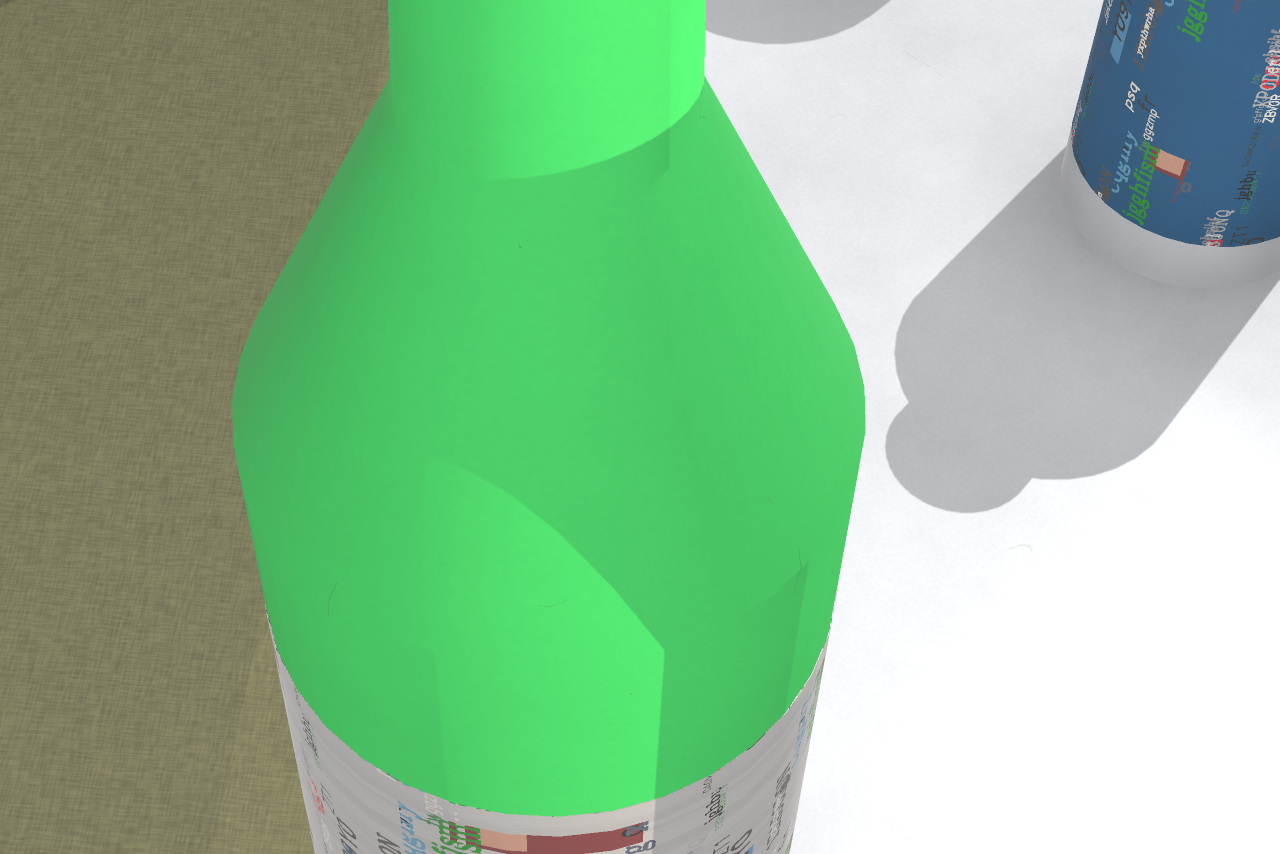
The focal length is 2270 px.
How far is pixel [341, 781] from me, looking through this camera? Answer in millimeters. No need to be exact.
296 mm

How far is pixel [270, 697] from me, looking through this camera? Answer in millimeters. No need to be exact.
1476 mm

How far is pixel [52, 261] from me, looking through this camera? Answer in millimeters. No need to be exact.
1689 mm

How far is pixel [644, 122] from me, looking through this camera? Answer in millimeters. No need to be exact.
218 mm

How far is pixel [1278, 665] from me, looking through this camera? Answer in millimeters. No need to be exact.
470 mm

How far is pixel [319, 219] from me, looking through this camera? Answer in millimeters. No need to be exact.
250 mm

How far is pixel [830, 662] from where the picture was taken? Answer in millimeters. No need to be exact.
467 mm

